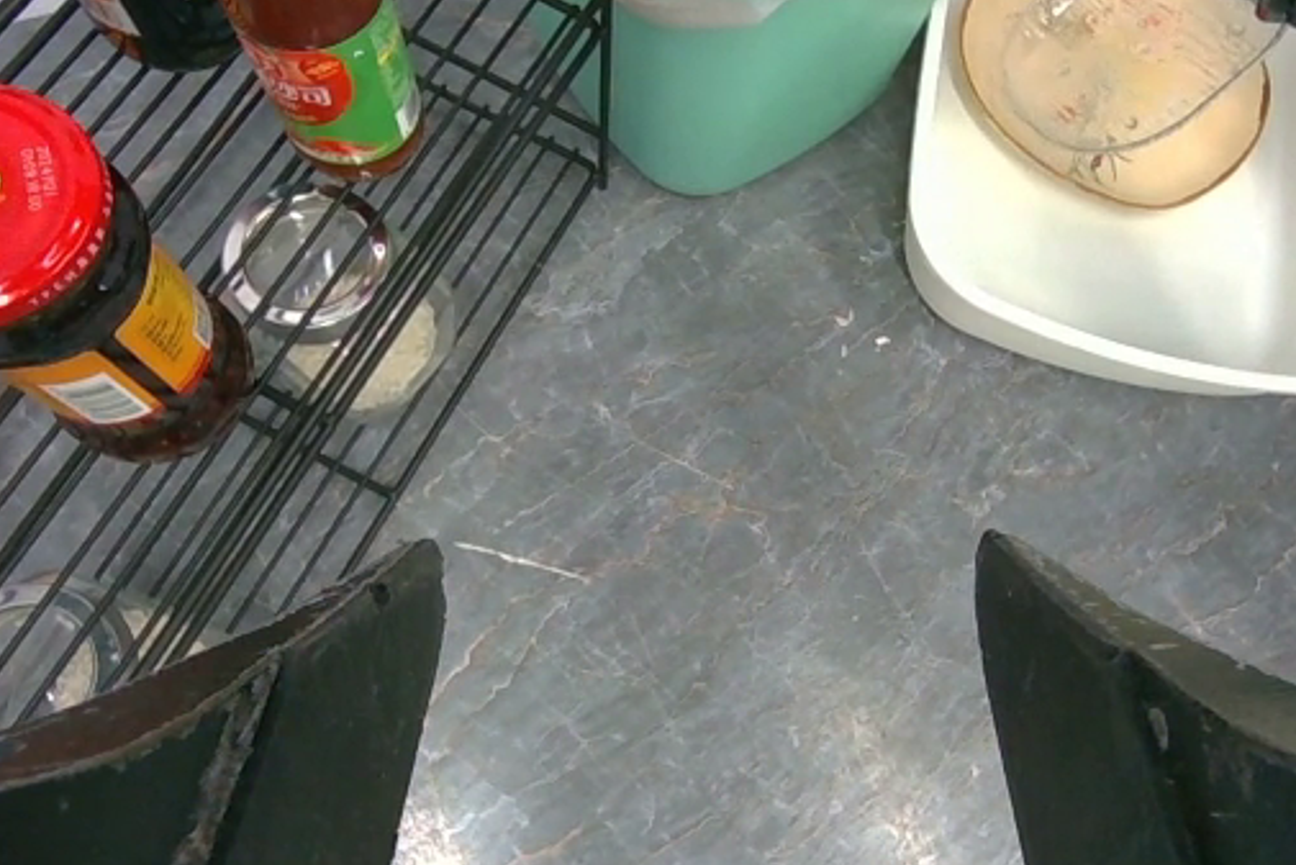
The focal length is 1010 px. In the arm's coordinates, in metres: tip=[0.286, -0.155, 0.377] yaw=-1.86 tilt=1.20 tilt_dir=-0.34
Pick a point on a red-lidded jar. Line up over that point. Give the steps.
Red-lidded jar: pixel (29, 273)
Where the gripper would land: (627, 709)
Gap right in the picture ≈ -0.154 m
Gap up in the picture ≈ 0.085 m
Picture right, in the arm's axes = (cos(yaw), sin(yaw)) = (cos(-1.86), sin(-1.86)) = (-0.285, -0.958)
Picture up, in the arm's axes = (-sin(yaw), cos(yaw)) = (0.958, -0.285)
Move = gap right × picture right + gap up × picture up = -0.154 × (-0.285, -0.958) + 0.085 × (0.958, -0.285) = (0.125, 0.123) m
Target = tip + move = (0.286, -0.155) + (0.125, 0.123) = (0.411, -0.032) m
Length of the move = √(0.125² + 0.123²) = 0.175 m
Lined up before moving (within 0.02 m)? 0.175 ≥ 0.02, so no
